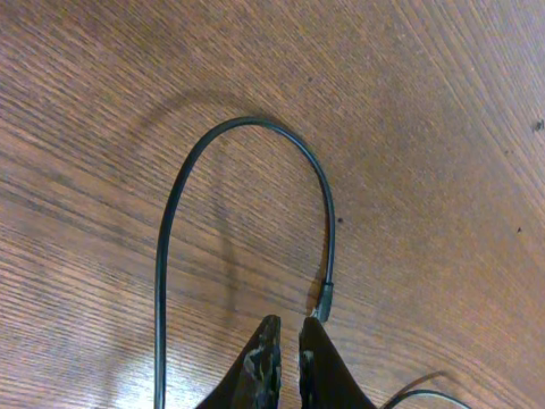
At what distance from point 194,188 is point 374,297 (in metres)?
0.130

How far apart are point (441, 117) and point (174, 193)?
0.521ft

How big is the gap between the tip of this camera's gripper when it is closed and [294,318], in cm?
10.4

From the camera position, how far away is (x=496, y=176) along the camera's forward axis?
0.250 meters

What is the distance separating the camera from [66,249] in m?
0.140

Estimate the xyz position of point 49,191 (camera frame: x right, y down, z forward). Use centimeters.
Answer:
(-7.7, -0.4, 13.3)

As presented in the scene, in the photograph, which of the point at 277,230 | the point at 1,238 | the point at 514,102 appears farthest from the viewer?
the point at 514,102

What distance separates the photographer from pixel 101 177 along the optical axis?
0.457ft

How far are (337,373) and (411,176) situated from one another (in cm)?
16.9

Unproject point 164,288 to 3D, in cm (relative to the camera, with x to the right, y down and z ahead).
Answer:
(-4.5, 3.5, 15.9)

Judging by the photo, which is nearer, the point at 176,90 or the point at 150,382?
the point at 176,90

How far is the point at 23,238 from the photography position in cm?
13.3

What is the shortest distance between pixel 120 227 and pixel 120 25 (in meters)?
0.073

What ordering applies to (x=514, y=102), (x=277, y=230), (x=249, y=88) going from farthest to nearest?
1. (x=514, y=102)
2. (x=277, y=230)
3. (x=249, y=88)

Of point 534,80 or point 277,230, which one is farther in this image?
point 534,80

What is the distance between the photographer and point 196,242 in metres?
0.161

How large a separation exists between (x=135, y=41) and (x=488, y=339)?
0.329 meters

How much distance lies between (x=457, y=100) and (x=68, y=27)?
0.654 ft

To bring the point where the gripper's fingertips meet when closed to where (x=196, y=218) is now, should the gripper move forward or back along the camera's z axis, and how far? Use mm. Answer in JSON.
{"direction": "forward", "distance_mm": 64}

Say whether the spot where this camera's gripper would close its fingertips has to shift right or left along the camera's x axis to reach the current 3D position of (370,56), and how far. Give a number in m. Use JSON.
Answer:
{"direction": "right", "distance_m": 0.043}

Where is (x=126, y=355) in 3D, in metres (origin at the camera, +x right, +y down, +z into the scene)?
(-0.061, 0.063, 0.159)

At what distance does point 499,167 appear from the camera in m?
0.249

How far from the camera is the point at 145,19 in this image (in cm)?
13.4

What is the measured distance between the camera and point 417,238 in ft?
0.740

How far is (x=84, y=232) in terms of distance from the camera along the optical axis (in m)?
0.141

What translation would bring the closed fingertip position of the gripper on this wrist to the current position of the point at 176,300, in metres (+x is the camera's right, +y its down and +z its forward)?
(-0.048, 0.008, 0.068)

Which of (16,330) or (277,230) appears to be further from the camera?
(277,230)
